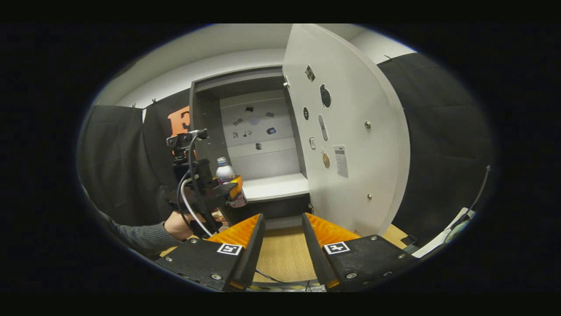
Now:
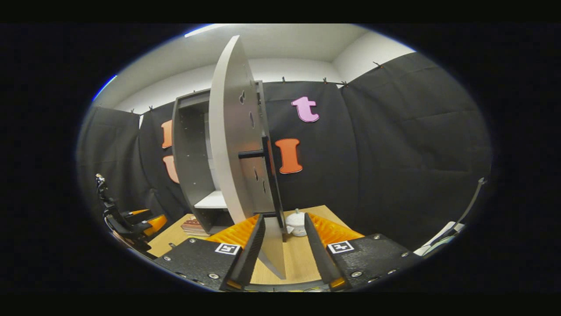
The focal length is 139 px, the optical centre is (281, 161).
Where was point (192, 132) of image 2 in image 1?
[211, 118]
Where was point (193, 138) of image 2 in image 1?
[212, 124]
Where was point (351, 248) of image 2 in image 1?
on the gripper
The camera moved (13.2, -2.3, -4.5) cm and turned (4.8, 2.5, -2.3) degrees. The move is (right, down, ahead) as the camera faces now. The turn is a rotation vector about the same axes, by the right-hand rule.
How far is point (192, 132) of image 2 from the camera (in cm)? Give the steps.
In image 1: (211, 118)
Lens distortion: too large to triangulate
Depth by eye ≈ 63.9 cm
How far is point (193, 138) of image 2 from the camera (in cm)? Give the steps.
In image 1: (212, 124)
Lens distortion: too large to triangulate
Depth by eye ≈ 65.3 cm
